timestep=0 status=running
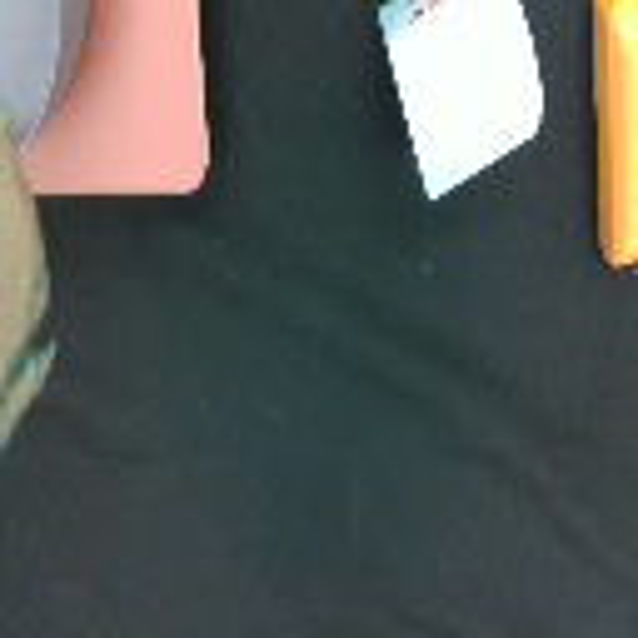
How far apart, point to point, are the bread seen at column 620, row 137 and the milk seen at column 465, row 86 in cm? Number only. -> 10.3
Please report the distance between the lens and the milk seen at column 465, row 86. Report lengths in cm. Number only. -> 23.5
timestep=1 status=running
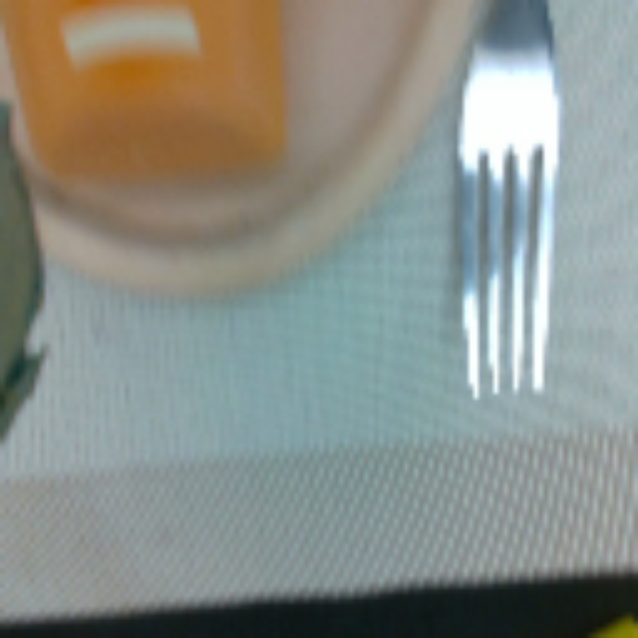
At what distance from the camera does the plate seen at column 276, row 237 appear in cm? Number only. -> 15.9
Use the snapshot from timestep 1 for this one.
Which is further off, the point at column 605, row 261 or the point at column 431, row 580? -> point at column 431, row 580
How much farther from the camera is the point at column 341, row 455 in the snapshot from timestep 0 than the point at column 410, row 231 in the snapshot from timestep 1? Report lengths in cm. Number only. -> 19.8
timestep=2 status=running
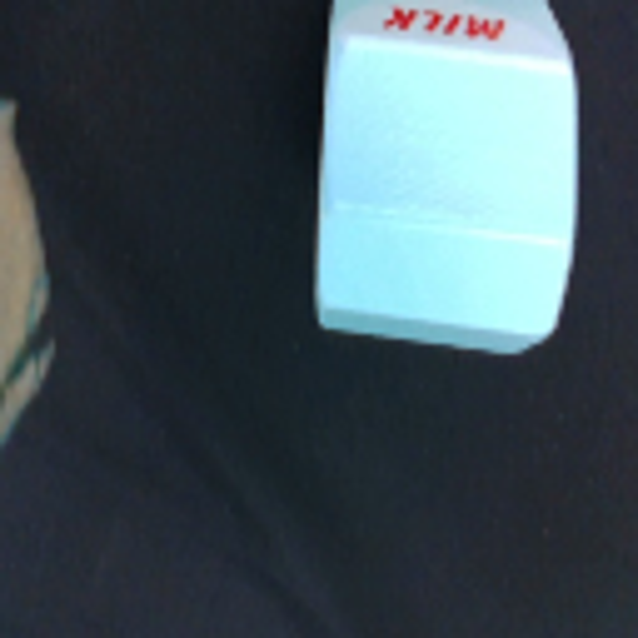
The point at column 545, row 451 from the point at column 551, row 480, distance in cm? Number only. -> 1.3
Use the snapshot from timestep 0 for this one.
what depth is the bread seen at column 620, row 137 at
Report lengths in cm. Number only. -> 29.1
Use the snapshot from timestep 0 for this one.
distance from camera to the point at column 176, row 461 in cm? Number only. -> 35.8
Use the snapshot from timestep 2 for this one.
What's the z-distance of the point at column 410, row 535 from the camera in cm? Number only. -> 24.7
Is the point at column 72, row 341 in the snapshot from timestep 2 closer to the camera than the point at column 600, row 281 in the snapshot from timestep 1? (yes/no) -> no
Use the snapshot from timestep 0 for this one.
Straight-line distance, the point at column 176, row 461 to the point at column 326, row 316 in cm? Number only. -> 11.2
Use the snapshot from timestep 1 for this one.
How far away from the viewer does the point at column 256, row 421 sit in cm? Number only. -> 18.1
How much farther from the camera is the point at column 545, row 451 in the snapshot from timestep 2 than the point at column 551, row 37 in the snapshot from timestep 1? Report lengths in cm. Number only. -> 8.8
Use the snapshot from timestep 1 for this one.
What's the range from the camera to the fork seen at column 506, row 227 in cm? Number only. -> 15.9
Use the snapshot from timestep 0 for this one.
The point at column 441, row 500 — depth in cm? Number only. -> 36.9
